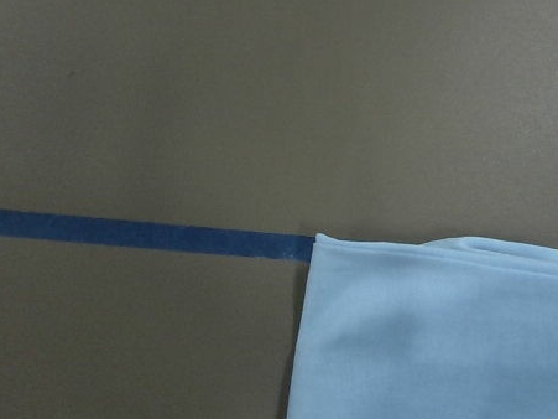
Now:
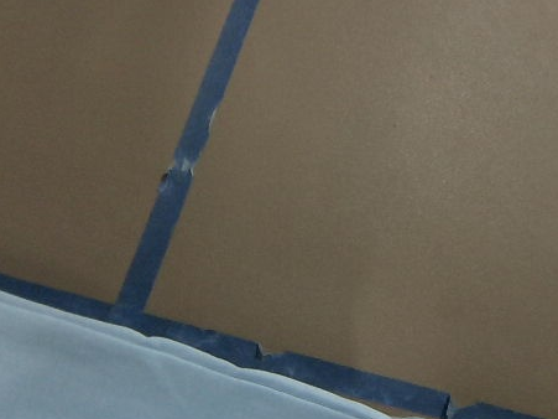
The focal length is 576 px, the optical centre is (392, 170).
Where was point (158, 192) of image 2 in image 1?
out of view
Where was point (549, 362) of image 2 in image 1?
out of view
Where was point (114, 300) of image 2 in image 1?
out of view
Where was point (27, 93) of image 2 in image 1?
[545, 114]
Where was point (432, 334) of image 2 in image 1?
out of view
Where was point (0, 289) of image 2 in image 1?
out of view
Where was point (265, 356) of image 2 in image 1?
out of view
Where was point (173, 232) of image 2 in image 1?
out of view
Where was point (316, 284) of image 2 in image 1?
out of view
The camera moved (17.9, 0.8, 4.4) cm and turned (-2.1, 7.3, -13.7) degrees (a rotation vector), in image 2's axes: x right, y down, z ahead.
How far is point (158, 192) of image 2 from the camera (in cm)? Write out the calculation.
In image 1: out of view, so can't triangulate
Estimated depth ≈ 22.1 cm
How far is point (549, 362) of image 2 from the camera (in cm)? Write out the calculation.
In image 1: out of view, so can't triangulate
Estimated depth ≈ 24.7 cm
